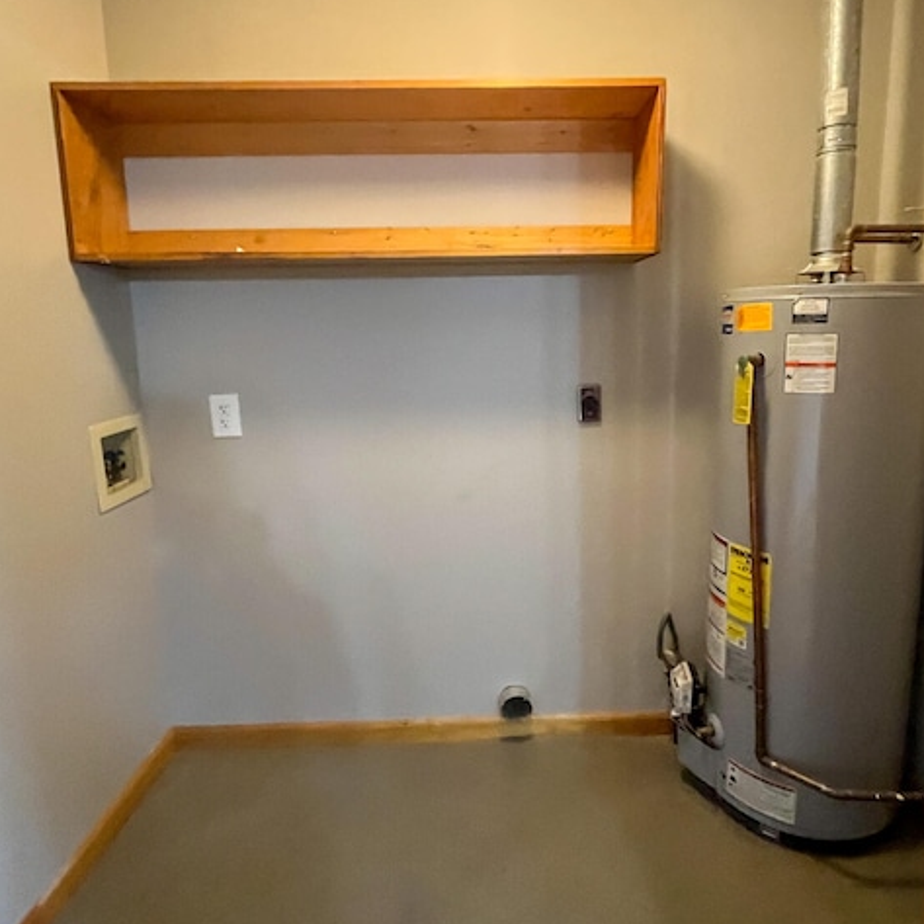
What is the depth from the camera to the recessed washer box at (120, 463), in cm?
193.7
